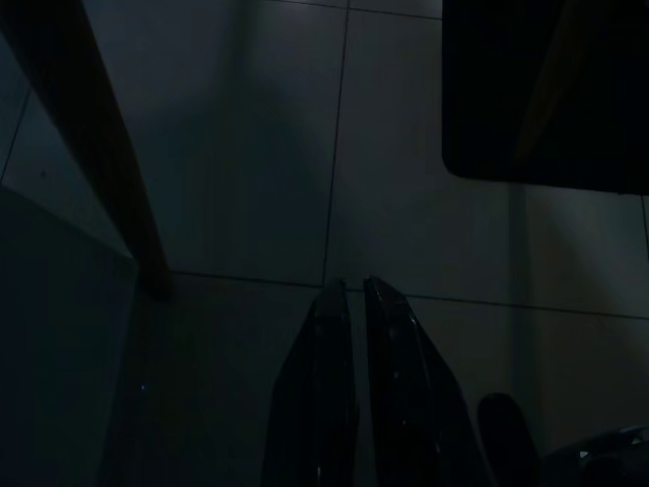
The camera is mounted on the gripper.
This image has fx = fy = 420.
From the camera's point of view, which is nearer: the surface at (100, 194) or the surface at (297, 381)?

The surface at (297, 381)

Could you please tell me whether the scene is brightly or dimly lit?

The scene is very dimly lit.

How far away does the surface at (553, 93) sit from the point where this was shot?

0.615 m

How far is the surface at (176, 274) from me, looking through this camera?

0.716 m

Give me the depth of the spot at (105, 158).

0.372 m

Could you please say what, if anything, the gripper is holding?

Nothing

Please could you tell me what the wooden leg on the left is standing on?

The tiled floor

